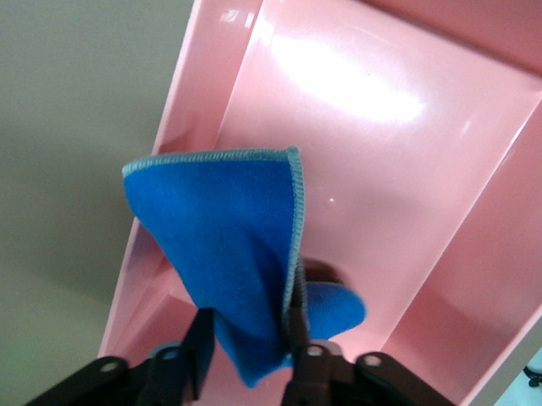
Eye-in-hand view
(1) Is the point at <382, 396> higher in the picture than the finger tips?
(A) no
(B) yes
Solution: A
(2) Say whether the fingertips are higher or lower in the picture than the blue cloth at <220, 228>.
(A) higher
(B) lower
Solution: B
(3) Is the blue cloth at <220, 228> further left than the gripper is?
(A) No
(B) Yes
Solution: B
